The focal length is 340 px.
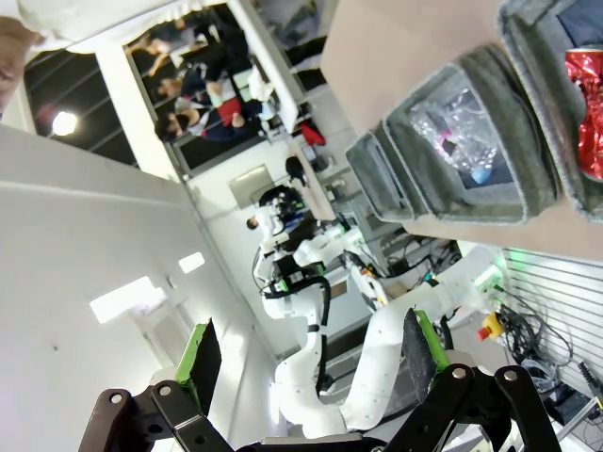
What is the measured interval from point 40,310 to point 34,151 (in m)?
1.28

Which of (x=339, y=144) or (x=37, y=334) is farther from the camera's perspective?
(x=339, y=144)

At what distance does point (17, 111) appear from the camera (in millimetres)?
3667

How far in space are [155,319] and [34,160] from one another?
5.350 ft

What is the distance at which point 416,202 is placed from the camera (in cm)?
68.8

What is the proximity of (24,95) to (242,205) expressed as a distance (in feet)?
14.53

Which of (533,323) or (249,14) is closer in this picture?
(533,323)

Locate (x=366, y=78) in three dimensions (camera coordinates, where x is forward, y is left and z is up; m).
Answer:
(0.762, -0.163, 0.375)

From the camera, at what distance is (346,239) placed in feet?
8.06

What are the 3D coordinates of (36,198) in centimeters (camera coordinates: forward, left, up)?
(184.9, 176.7, 24.7)

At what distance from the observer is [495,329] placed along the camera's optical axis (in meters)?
0.92

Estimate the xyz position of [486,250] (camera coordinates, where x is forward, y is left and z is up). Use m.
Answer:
(0.875, -0.531, -0.046)

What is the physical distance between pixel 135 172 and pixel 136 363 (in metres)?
2.77

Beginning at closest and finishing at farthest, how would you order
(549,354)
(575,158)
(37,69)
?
(575,158)
(549,354)
(37,69)

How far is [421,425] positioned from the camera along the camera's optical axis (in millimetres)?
75

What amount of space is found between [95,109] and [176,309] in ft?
14.30

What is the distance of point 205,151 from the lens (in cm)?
612.6

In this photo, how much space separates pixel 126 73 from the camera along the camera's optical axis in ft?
17.68

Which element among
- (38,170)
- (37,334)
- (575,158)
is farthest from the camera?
(38,170)

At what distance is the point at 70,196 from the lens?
7.544 ft

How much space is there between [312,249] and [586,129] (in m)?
2.50

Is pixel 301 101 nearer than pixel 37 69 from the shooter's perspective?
Yes

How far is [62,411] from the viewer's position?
1236 millimetres
